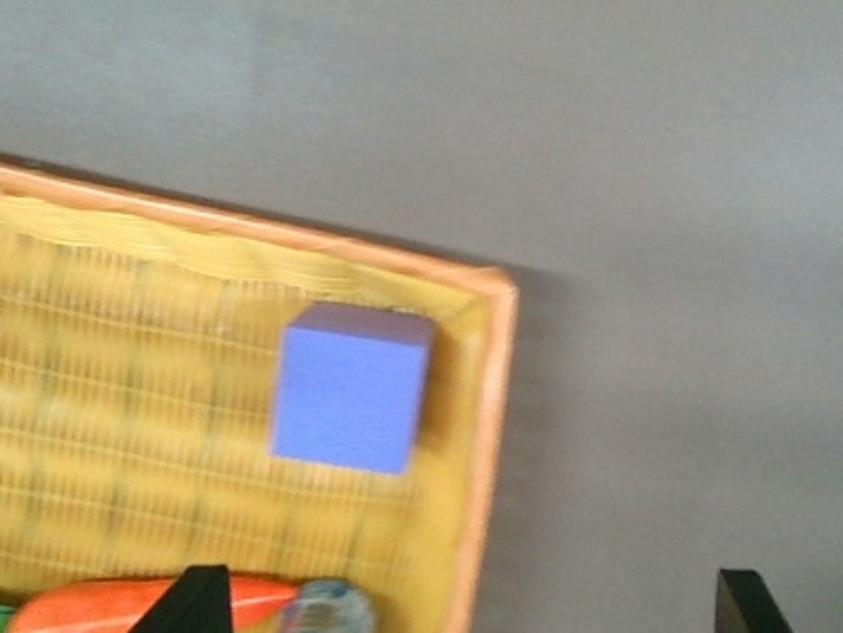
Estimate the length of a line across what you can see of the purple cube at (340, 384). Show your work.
True size ≈ 6.3 cm
Edge pixels: (277, 375), (422, 397)
Size in pixels = √((422 - 277)² + (397 - 375)²) = 147 px
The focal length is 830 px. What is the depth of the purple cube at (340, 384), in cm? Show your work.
Depth = focal length · true size / size in pixels = 830 · 6.3 / 147 = 35.6 cm
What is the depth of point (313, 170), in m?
0.412
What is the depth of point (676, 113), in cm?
41.3
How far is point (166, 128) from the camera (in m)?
0.406
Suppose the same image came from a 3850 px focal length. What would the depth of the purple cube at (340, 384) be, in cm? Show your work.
Depth = focal length · true size / size in pixels = 3850 · 6.3 / 147 = 165.0 cm
